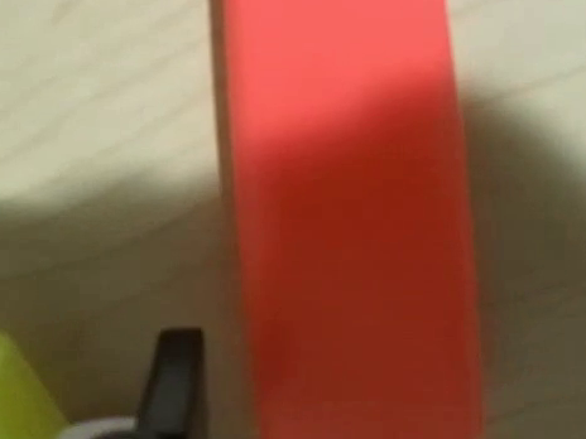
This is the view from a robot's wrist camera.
**Which is more close to camera, the surface at <360, 178> or the surface at <225, 424>?**
It's the surface at <360, 178>.

**Distance, the surface at <563, 235> to the surface at <275, 138>?**
About 6.4 cm.

**In this image, is the surface at <402, 188> over 9 cm away from the camera? Reply YES or NO.**
YES

**Based on this photo, what's the distance between the surface at <225, 424> and the surface at <461, 158>?**
I get 7.3 cm.

**Does the surface at <275, 138> or the surface at <563, 235> sit farther from the camera?**
My answer is the surface at <563, 235>.

**what depth is the surface at <461, 158> at**
15.7 cm.

